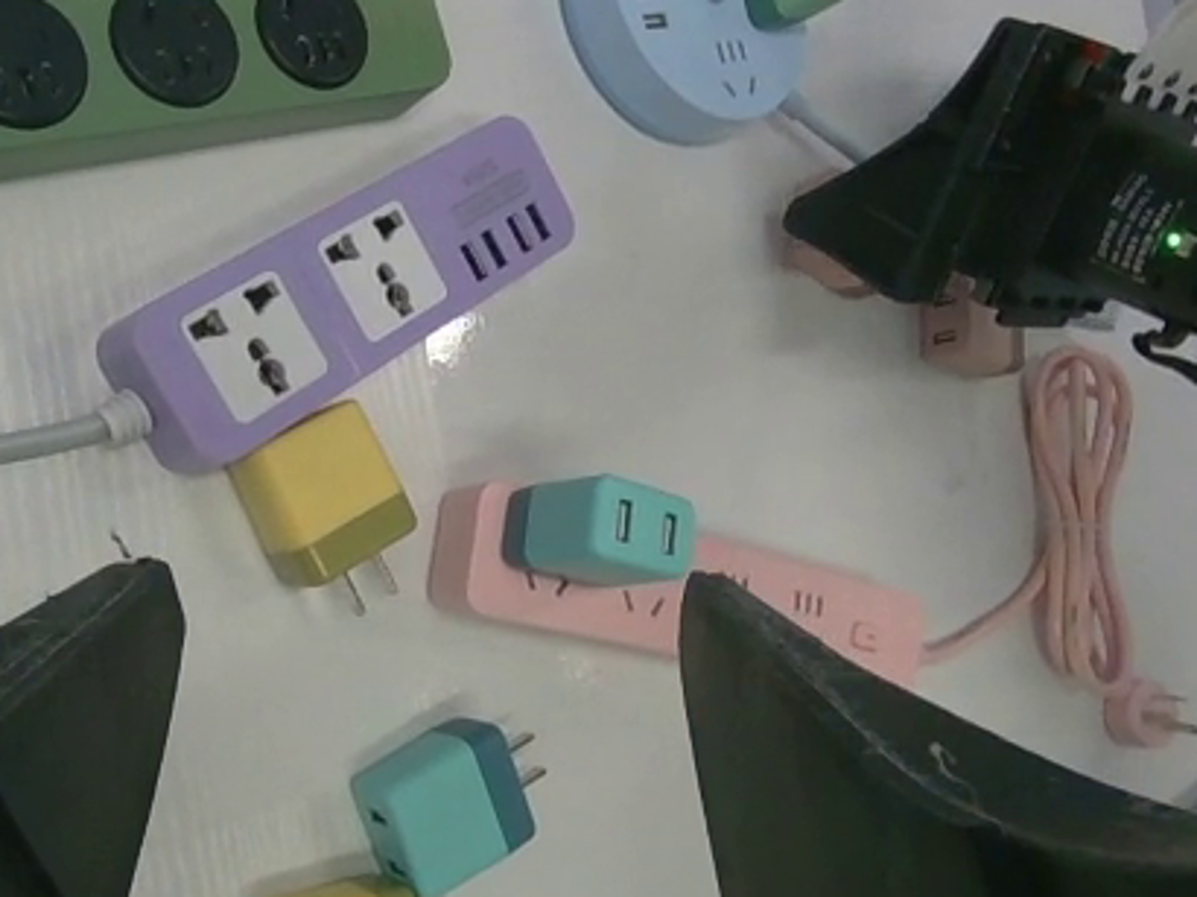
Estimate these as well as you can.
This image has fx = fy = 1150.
From which side should air be blown at the purple power strip to move it away from the photo's middle, left or right?
Answer:
Right.
If the purple power strip shifted slightly left in the frame, would the horizontal distance between the purple power strip and the round blue socket hub shrink?
Answer:
No.
If y coordinates were measured upward from the bottom edge of the photo, which of the purple power strip or the round blue socket hub would have the smaller y?
Answer:
The purple power strip.
